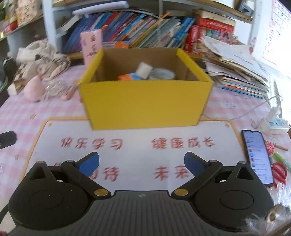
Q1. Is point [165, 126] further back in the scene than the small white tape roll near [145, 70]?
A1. No

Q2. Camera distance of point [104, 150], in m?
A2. Its depth is about 0.255 m.

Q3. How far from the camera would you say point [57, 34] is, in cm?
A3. I'd say 45.0 cm.

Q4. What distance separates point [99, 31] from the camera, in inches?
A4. Point [99, 31] sits about 16.1 in away.

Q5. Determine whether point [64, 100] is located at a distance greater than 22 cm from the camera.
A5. Yes

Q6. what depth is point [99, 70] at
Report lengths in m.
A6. That's 0.325 m.

